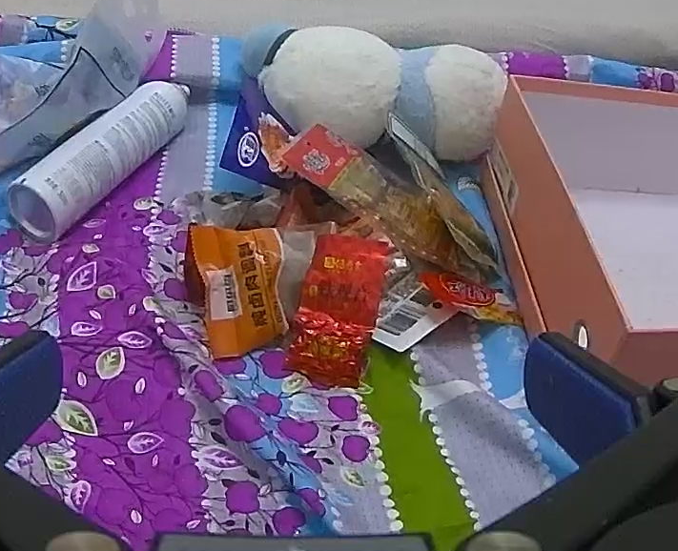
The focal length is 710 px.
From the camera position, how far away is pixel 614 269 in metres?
0.601

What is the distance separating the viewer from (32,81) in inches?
24.94

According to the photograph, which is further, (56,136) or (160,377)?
(56,136)

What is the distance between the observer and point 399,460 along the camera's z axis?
17.43 inches

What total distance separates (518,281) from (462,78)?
0.199 metres

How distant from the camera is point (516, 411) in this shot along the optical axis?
48.4cm

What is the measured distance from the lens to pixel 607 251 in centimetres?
62.0

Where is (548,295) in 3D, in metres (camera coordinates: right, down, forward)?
(0.151, 0.017, 0.500)

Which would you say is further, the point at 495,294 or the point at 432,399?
the point at 495,294

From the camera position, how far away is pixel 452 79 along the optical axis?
2.057ft

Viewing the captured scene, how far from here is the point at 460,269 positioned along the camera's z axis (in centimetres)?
54.3

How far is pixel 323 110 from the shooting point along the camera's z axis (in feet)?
2.052

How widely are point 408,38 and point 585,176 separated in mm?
260

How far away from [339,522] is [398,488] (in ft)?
0.175

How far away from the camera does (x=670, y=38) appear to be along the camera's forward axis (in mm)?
871

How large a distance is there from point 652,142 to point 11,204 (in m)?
0.592

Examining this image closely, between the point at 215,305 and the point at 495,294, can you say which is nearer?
the point at 215,305

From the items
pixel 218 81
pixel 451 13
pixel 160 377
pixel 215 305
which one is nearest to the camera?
pixel 160 377

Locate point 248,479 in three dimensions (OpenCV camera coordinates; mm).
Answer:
(-52, 123, 411)

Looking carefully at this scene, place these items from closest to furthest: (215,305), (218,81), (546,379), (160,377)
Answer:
(546,379) → (160,377) → (215,305) → (218,81)

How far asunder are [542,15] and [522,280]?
0.450 meters

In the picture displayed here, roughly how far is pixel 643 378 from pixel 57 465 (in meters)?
0.359

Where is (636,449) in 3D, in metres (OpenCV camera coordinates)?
(0.037, 0.023, 0.082)
